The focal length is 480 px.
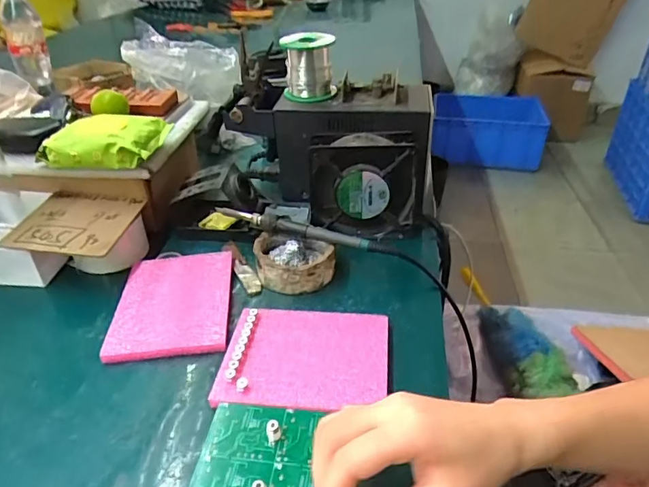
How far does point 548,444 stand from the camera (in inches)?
11.17

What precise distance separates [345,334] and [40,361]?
275 mm

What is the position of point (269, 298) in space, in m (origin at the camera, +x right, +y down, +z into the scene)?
(-0.057, 0.057, 0.501)

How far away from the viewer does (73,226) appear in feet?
1.738

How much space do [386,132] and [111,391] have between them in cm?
38.0

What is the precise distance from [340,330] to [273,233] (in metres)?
0.148

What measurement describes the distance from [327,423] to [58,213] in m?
0.422

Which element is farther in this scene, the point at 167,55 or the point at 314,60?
the point at 167,55

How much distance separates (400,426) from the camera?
25.9cm

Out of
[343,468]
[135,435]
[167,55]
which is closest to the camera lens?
[343,468]

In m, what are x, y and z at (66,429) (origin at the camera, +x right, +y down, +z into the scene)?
(-0.200, 0.144, 0.376)

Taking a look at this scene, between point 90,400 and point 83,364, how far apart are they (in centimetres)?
4.3

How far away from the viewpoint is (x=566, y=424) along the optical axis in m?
0.295

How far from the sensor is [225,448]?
0.345m

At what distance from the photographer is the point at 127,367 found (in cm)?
42.9

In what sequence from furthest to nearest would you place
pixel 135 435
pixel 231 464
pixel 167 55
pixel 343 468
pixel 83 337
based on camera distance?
pixel 167 55 → pixel 83 337 → pixel 135 435 → pixel 231 464 → pixel 343 468

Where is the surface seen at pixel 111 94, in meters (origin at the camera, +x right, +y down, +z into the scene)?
(-0.257, -0.181, 0.587)

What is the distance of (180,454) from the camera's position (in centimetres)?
35.5

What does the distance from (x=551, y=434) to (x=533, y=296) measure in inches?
61.64

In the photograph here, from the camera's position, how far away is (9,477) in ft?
1.121

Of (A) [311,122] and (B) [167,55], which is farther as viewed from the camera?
(B) [167,55]

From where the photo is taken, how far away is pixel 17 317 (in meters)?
0.490

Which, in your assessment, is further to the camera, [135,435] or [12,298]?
[12,298]
